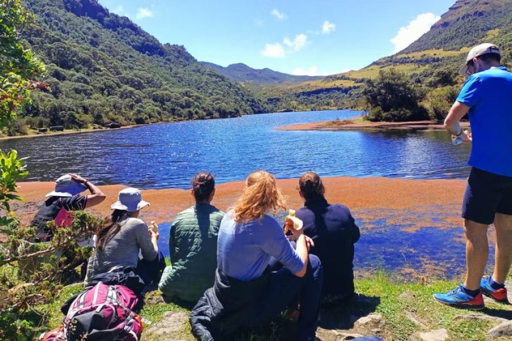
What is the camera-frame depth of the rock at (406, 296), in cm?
459.2
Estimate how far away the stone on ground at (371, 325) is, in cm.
384.4
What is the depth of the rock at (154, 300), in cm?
457.0
